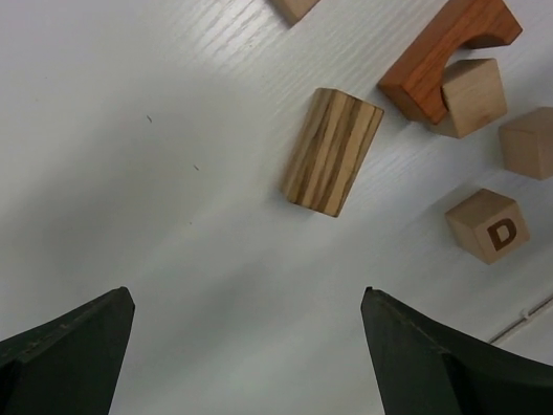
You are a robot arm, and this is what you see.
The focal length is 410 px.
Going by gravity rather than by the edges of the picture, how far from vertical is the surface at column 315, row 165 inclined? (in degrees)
89°.
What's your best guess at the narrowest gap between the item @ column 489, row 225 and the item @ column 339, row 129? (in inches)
3.1 inches.
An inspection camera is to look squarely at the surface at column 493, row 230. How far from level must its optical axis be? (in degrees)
89°.
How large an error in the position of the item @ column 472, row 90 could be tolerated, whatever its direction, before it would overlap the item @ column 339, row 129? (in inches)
1.2 inches.
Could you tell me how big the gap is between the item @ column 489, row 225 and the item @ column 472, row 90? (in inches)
1.9 inches.
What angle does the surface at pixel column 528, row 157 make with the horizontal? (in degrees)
88°.
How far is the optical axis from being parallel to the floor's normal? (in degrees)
19°.
